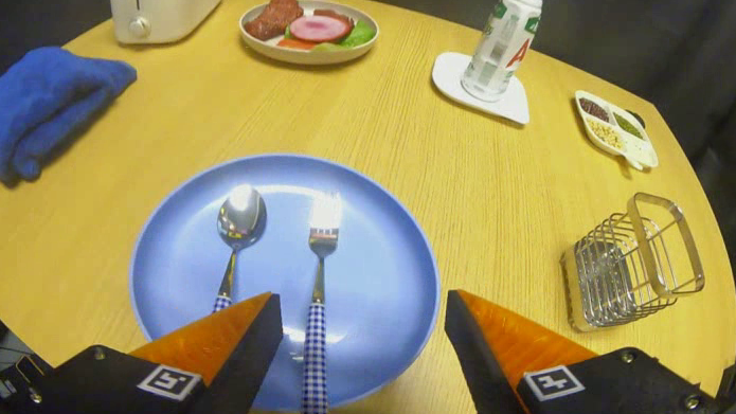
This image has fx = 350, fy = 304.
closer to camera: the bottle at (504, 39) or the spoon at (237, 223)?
The spoon
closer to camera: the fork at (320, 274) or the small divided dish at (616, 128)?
The fork
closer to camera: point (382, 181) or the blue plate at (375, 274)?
The blue plate at (375, 274)
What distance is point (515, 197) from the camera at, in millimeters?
325 mm
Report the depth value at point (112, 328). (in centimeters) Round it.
18 cm
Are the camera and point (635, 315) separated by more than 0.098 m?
Yes
